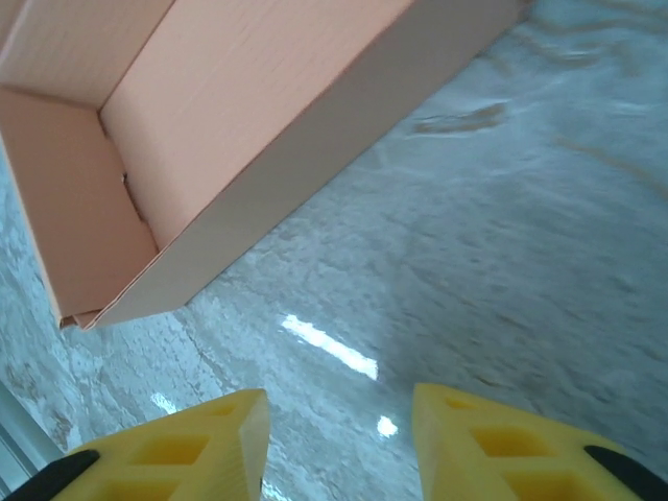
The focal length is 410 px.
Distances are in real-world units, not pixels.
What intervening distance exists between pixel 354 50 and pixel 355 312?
77 mm

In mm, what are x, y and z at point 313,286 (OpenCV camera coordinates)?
(-7, 11, 128)

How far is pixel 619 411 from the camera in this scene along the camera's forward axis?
89 millimetres

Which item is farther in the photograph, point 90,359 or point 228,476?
point 90,359

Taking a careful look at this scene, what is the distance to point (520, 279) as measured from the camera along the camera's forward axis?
0.322 ft

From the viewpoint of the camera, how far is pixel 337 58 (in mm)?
121

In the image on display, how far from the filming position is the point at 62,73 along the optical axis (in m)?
0.162

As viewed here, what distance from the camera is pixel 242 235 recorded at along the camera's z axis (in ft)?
0.414

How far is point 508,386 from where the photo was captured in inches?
3.93

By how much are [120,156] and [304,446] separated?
0.465 feet

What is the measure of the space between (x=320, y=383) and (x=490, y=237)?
6.7cm

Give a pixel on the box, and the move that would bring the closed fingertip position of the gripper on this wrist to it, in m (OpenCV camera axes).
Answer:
(240, 125), offset (-0.034, -0.079, 0.048)

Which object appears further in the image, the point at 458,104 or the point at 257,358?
the point at 257,358

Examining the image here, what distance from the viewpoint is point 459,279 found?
0.346 ft

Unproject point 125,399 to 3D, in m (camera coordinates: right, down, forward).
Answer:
(-0.092, 0.065, 0.177)

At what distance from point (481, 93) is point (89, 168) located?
14.8 cm

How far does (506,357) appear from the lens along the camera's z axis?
0.100 m

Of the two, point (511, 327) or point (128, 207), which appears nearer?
point (511, 327)
